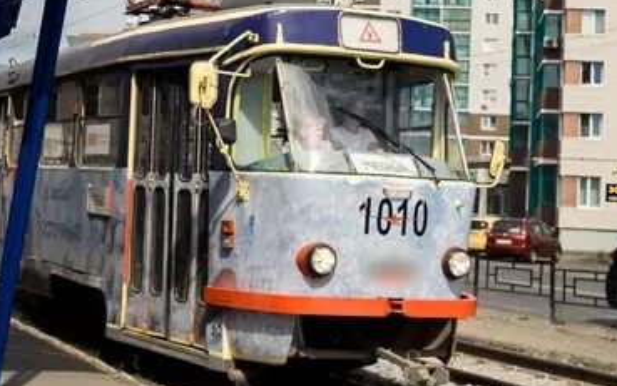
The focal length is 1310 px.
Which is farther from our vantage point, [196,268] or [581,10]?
[581,10]

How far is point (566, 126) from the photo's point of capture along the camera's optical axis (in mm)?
64509

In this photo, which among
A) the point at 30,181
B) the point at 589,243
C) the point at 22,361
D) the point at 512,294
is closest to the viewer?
the point at 30,181

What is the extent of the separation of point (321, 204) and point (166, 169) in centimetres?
188

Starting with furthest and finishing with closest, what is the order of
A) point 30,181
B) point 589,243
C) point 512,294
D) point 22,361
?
point 589,243, point 512,294, point 22,361, point 30,181

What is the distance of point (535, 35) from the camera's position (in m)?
72.7

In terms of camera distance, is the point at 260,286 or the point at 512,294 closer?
the point at 260,286

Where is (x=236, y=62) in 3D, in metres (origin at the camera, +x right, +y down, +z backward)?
(-0.56, -1.02, -10.16)

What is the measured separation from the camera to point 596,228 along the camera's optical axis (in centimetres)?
6282

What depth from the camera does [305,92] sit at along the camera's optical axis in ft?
33.3

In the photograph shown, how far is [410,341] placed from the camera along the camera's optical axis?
10.5 m

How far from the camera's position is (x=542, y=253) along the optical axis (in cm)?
4458

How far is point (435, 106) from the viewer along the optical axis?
10.8 metres

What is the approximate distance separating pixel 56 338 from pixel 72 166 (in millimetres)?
2313

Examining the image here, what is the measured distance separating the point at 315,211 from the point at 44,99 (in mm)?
2177

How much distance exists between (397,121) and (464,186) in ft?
2.43

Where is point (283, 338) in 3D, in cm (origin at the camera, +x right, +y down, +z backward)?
(-19, 109, -997)

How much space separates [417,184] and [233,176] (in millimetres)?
1427

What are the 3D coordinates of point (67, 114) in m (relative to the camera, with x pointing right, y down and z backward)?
(-2.47, -0.80, -13.32)

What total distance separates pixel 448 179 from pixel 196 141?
6.80ft

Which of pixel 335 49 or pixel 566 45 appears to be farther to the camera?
pixel 566 45

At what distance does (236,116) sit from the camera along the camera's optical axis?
10163mm

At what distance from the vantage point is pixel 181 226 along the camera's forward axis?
10.9 meters
